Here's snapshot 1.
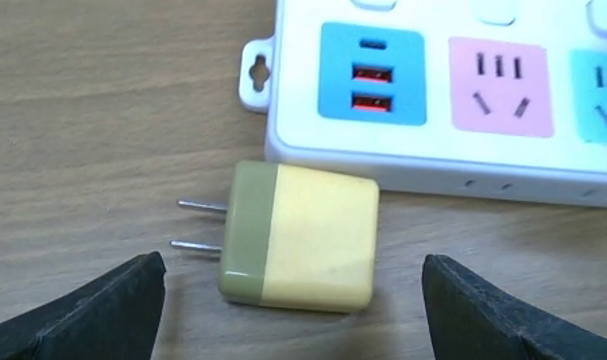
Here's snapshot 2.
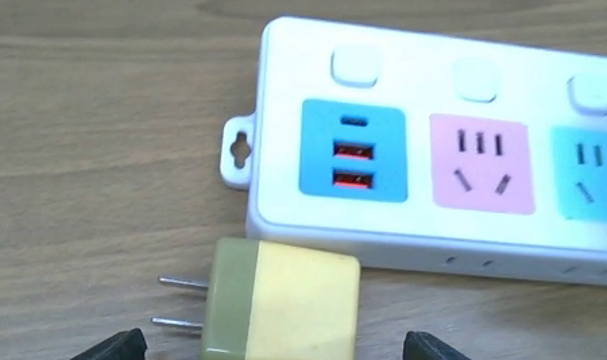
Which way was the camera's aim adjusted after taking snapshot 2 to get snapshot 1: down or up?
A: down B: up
A
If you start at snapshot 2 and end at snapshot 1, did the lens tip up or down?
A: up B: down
B
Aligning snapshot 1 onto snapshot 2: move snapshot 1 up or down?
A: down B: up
A
